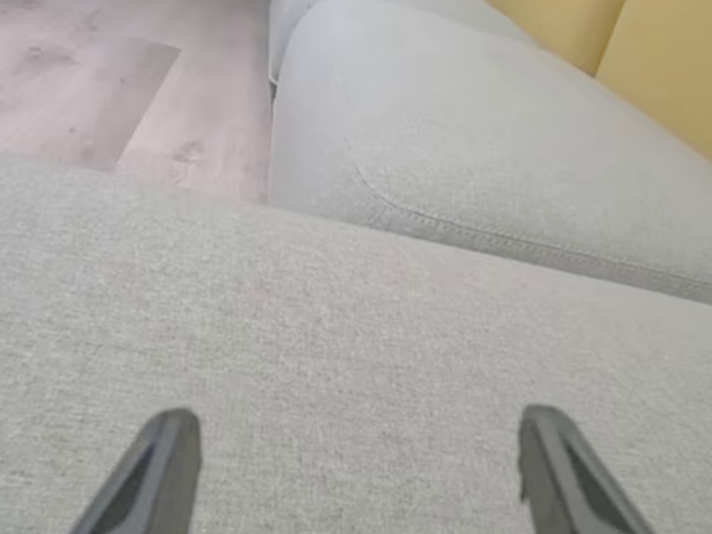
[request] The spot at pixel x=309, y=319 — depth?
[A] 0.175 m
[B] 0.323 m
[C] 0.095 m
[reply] [B] 0.323 m
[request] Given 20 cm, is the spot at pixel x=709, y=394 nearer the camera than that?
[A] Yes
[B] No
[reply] [B] No
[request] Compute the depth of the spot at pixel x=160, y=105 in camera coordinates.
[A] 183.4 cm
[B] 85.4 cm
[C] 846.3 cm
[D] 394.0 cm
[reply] [A] 183.4 cm
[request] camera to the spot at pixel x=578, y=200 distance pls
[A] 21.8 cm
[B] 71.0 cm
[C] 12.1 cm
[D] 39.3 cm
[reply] [B] 71.0 cm
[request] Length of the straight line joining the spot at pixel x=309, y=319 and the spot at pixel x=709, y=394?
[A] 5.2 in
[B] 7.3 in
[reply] [B] 7.3 in
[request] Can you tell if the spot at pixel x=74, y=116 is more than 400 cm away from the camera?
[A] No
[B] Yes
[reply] [A] No
